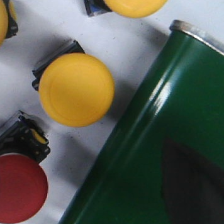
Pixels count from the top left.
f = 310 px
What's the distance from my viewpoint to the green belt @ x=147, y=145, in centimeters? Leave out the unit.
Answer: 17.8
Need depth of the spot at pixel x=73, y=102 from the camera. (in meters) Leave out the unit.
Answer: 0.155
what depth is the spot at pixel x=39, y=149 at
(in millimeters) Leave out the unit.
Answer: 196
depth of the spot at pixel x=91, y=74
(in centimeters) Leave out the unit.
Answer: 15.3
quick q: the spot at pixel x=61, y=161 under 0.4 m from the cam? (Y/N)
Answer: Y
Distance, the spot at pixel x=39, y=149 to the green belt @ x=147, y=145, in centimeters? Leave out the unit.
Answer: 6.9
